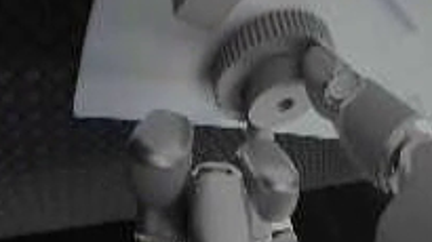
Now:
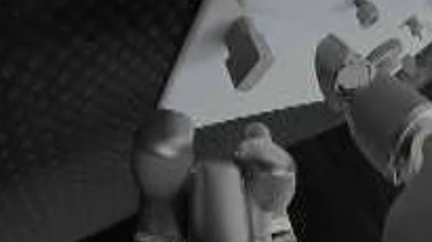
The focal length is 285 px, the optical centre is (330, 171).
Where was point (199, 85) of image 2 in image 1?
[145, 35]
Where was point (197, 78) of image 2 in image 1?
[139, 19]
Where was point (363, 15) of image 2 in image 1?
out of view
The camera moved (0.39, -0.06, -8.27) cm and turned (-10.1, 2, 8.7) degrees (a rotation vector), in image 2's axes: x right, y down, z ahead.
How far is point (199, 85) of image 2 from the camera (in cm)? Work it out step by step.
Match in image 1: (145, 35)
Lens distortion: too large to triangulate
Depth by eye ≈ 15.8 cm
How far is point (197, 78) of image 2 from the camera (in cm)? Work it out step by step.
Match in image 1: (139, 19)
Lens distortion: too large to triangulate
Depth by eye ≈ 15.1 cm
